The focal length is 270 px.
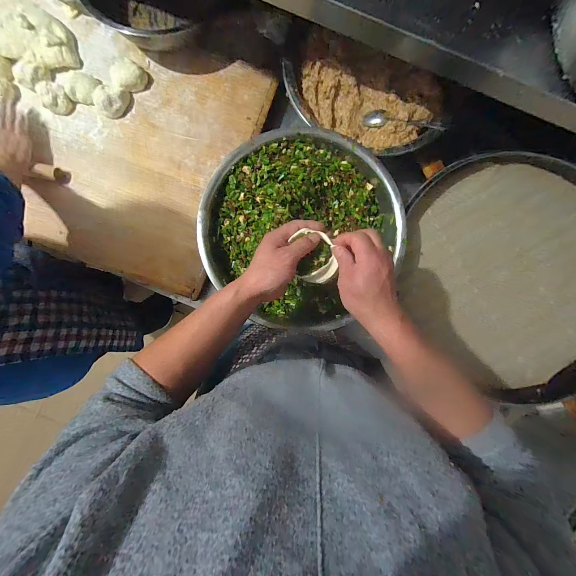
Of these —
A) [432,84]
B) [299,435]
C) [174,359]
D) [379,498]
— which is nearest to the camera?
[379,498]

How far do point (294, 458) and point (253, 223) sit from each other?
0.425 m

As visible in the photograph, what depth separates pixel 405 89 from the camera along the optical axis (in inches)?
22.39

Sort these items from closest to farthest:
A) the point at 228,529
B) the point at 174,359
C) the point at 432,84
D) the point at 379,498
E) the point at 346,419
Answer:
the point at 228,529, the point at 379,498, the point at 346,419, the point at 174,359, the point at 432,84

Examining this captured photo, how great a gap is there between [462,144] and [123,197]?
35.40 inches

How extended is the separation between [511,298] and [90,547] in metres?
0.755

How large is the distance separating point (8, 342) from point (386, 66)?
0.899 meters

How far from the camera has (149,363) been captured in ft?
1.136

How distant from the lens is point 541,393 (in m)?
0.555

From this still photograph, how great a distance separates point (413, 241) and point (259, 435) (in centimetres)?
51.9

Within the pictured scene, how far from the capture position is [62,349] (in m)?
0.587

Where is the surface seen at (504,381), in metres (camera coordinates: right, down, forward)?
(0.457, 0.198, 0.573)

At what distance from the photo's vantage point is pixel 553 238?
582mm

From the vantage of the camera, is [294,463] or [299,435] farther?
[299,435]

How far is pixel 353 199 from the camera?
0.566m

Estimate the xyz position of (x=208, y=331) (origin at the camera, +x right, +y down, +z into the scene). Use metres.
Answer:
(-0.104, 0.057, 0.355)

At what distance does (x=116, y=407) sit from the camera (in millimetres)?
305

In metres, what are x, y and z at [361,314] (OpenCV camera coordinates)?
(0.096, 0.034, 0.356)

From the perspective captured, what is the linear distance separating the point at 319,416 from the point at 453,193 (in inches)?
21.88

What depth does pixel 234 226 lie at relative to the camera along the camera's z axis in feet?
1.814

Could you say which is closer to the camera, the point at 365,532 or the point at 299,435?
the point at 365,532

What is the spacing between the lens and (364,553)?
0.180 metres

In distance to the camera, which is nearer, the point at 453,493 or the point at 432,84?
the point at 453,493
